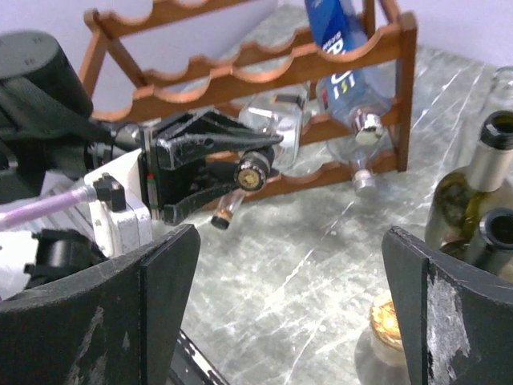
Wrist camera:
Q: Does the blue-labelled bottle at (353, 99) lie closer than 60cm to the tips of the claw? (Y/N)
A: Y
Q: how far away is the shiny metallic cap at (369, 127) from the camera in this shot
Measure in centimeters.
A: About 40.4cm
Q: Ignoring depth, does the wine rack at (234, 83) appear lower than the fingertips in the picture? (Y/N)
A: N
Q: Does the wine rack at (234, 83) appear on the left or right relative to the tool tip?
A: Left
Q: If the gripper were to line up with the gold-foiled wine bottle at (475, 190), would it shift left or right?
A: Right
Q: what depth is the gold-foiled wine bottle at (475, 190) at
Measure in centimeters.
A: About 29.8cm
